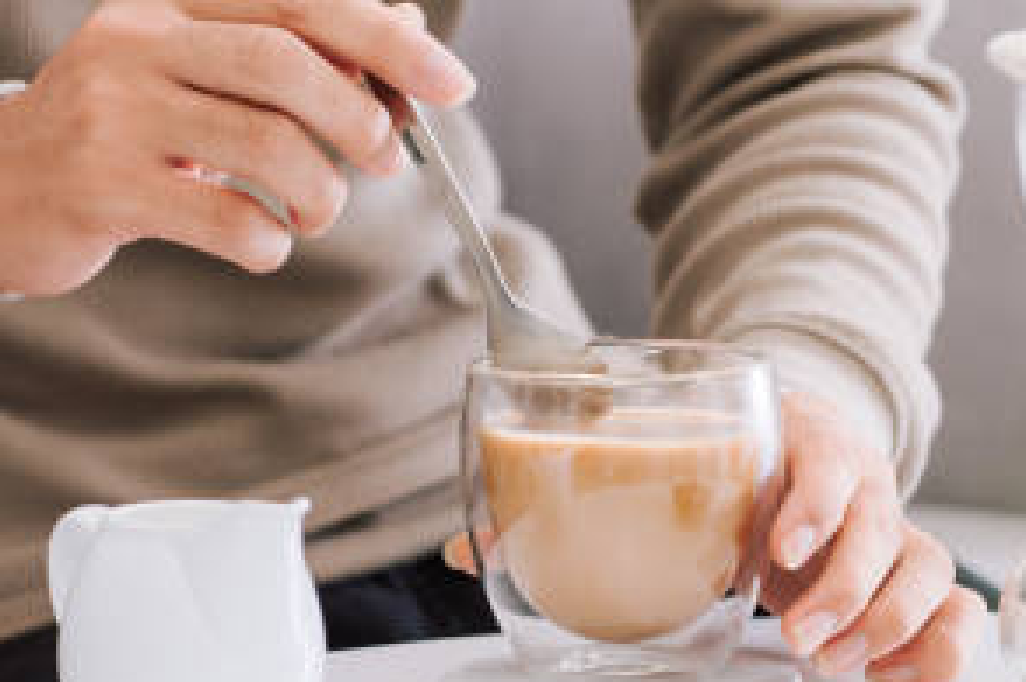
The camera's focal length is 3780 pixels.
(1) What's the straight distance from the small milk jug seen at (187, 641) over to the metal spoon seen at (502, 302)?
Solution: That's roughly 190 millimeters.
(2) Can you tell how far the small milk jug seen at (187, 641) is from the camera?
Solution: Close to 1016 millimeters.
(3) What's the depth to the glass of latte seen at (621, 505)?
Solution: Around 1072 millimeters.
